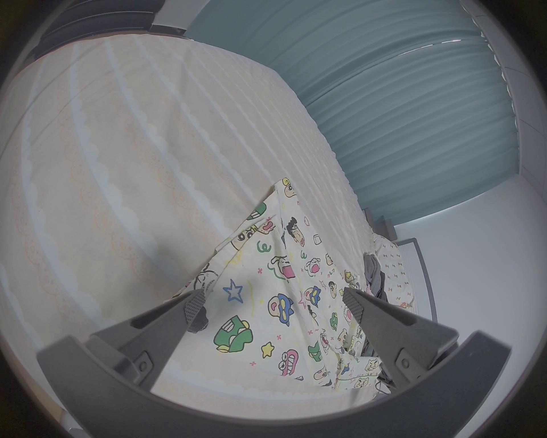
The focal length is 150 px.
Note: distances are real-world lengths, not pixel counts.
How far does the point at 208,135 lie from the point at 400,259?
1.716 m

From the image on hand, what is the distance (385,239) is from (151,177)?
1.644m

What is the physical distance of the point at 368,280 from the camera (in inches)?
26.15

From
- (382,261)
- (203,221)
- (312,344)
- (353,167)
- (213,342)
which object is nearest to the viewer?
(213,342)

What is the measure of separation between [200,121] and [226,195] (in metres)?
0.138

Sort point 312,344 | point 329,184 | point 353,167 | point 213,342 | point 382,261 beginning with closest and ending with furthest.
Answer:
point 213,342 → point 312,344 → point 329,184 → point 382,261 → point 353,167

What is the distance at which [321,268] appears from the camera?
13.00 inches

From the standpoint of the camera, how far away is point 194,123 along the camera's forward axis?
7.45 inches

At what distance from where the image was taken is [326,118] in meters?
1.094

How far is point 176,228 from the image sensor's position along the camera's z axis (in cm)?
13.7

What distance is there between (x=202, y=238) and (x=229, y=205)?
0.200ft

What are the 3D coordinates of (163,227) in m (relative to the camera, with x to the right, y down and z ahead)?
(-0.109, 0.009, 0.127)

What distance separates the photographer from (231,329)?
0.418 feet

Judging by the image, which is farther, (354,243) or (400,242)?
(400,242)

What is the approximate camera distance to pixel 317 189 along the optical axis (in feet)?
1.553

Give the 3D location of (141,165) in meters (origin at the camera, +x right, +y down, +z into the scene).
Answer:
(-0.142, -0.058, 0.121)

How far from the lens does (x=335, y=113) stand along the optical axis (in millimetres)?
1043

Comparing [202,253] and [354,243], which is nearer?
[202,253]

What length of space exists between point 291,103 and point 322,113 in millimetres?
580

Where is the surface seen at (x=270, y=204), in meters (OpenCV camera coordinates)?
(-0.003, -0.022, 0.227)

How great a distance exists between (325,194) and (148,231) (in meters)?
0.529

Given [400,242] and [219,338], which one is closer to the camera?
[219,338]

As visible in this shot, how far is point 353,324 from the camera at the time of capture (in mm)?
343
